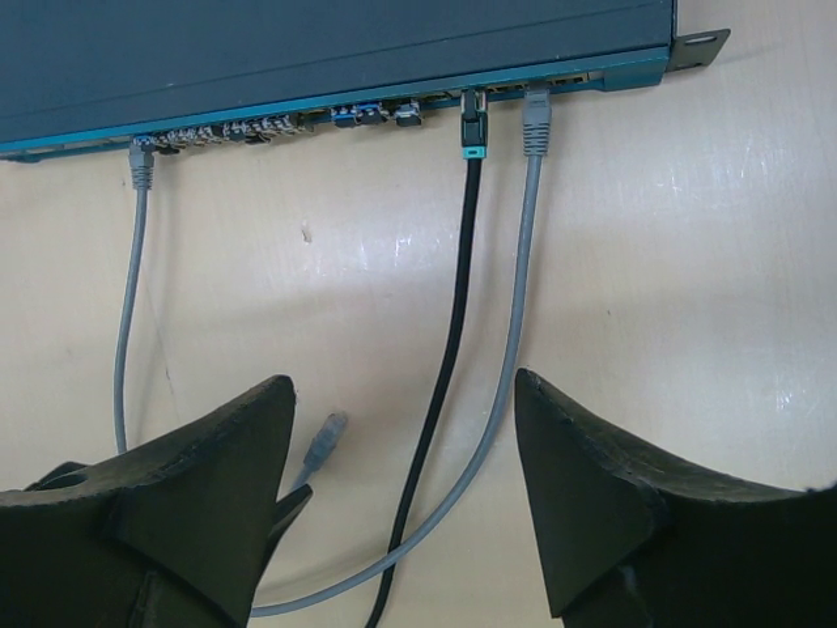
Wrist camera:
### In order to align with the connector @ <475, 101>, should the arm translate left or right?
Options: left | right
right

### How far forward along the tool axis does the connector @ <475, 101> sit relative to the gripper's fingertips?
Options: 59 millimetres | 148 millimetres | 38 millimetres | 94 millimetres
148 millimetres

